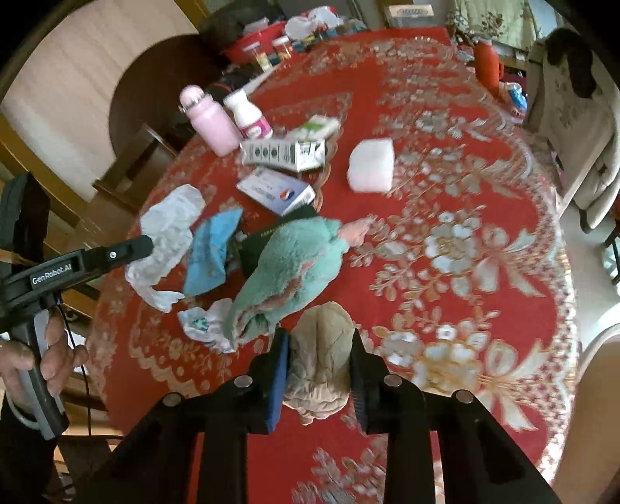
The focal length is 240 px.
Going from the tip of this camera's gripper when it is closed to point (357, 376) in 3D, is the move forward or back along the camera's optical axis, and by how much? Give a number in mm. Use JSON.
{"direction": "back", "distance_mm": 45}

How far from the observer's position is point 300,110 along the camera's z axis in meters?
0.399

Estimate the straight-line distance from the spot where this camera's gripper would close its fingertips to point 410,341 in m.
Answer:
0.075

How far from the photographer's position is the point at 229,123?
0.373 m

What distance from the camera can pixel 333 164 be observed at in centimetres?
27.2

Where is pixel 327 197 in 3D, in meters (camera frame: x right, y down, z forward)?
(0.017, -0.084, 0.249)

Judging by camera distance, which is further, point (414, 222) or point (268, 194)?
point (268, 194)

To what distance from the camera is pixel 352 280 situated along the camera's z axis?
19.4cm

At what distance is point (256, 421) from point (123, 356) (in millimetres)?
371

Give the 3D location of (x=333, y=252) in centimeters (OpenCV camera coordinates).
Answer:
(1.6, -1.6, 17.0)

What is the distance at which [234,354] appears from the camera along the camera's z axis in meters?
0.205

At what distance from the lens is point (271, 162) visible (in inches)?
10.49

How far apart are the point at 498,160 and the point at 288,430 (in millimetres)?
342

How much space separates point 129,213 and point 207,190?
0.698 m

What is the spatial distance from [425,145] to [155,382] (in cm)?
43.8

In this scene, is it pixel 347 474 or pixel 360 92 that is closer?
pixel 347 474

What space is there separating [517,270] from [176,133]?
113.5 centimetres

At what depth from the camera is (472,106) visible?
0.239 m

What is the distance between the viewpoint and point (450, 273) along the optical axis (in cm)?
16.4

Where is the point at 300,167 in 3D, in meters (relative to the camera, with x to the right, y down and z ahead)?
(-0.013, -0.121, 0.249)

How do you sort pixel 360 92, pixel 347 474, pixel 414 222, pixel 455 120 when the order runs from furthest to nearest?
1. pixel 360 92
2. pixel 455 120
3. pixel 414 222
4. pixel 347 474

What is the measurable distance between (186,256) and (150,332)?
121 mm

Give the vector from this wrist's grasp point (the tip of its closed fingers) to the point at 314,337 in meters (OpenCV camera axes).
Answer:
(0.000, -0.010, -0.028)

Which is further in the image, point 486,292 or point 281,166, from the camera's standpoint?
point 281,166

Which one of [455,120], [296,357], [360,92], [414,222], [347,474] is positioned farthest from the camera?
[360,92]

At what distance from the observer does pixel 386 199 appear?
21.8 centimetres

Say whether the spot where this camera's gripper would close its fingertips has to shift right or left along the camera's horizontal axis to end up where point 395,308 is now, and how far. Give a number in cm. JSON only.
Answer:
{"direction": "right", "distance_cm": 6.1}
